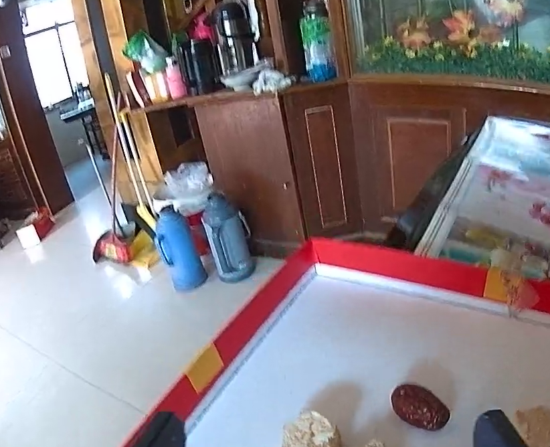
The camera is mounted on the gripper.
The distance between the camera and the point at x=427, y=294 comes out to 24cm.
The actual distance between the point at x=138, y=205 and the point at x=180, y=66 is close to 80cm.
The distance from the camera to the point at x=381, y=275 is 26cm.
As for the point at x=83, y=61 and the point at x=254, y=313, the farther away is the point at x=83, y=61.
